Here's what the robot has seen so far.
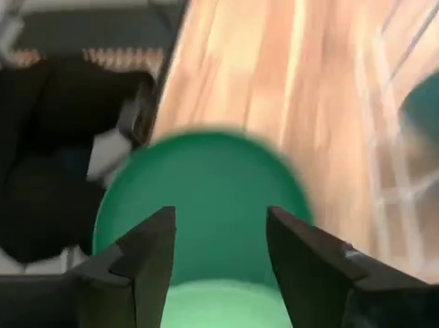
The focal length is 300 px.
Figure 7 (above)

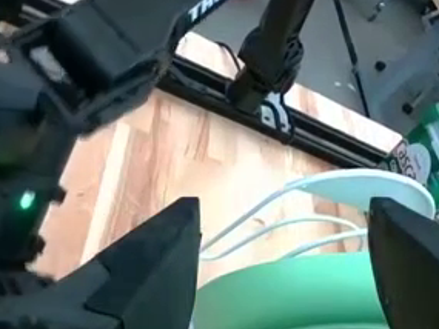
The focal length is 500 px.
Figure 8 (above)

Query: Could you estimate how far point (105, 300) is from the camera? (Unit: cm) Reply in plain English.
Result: 6.3 cm from the camera.
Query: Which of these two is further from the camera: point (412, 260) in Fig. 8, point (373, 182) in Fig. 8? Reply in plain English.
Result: Point (373, 182) in Fig. 8 is further away.
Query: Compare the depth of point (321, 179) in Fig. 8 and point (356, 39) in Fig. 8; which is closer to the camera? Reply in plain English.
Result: Closer: point (321, 179) in Fig. 8
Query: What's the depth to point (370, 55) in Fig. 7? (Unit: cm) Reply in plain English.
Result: It's 41.3 cm away.
